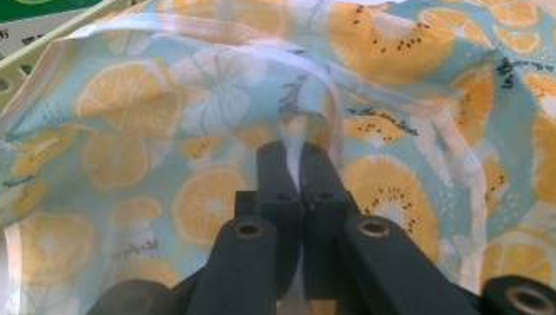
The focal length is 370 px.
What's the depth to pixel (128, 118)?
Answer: 16.1 centimetres
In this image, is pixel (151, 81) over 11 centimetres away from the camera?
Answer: yes
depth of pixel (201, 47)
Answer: 15.3 centimetres
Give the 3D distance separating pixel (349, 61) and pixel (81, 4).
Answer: 16.3 centimetres
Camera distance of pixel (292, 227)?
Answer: 8.5 centimetres
